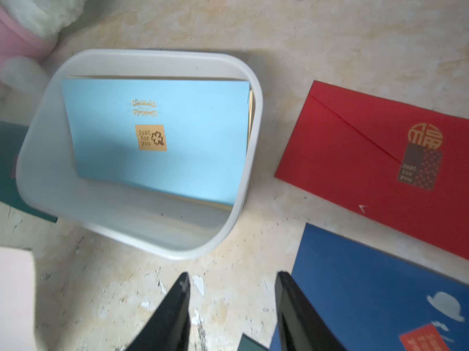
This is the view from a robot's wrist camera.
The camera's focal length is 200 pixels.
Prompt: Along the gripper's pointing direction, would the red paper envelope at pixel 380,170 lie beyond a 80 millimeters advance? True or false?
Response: true

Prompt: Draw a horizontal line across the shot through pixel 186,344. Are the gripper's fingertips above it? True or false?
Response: true

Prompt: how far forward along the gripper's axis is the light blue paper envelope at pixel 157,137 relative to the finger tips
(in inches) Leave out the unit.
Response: 5

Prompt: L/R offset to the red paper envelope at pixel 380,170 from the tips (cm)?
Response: right 14

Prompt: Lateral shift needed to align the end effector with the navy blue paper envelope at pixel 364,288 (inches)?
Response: right 5

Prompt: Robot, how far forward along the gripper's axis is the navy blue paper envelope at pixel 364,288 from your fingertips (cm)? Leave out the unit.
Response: 5

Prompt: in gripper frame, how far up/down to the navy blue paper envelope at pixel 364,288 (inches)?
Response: down 3

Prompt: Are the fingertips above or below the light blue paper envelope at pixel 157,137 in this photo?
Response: below

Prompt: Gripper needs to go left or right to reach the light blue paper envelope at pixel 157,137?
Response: left

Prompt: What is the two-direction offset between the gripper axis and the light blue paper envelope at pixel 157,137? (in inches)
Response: left 3; up 1

